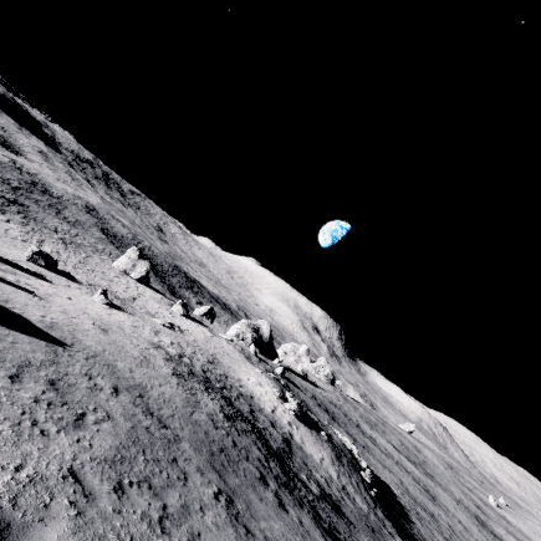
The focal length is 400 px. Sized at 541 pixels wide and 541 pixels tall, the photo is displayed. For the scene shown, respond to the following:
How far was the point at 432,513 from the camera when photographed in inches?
2014

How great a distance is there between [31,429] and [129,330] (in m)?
18.1

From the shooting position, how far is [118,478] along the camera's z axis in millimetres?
8206

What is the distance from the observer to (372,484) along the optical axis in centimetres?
3701

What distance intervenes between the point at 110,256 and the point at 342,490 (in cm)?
5873

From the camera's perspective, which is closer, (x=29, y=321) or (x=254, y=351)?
(x=29, y=321)

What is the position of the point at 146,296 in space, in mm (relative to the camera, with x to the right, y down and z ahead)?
(-17449, 3927, 54235)

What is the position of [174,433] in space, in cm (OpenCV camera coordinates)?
(-329, 561, 1293)

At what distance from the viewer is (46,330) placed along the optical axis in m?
14.4

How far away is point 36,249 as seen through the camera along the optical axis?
114 ft

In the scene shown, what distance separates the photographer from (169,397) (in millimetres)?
16333

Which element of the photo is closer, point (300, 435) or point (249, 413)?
point (249, 413)

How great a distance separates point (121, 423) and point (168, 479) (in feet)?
7.47

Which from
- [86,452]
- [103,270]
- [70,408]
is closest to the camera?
[86,452]

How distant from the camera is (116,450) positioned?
9248 millimetres

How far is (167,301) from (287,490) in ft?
159

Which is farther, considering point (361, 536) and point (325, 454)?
point (325, 454)

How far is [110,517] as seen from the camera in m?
6.79

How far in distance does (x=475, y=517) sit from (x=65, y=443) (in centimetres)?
9328

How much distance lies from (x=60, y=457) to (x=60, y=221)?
68.4 meters

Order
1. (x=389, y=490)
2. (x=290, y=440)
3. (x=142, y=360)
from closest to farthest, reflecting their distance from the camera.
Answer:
(x=142, y=360) < (x=290, y=440) < (x=389, y=490)

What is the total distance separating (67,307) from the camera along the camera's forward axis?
20.6 m

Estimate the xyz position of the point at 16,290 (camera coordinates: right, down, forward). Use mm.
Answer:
(-11830, 1007, 17760)
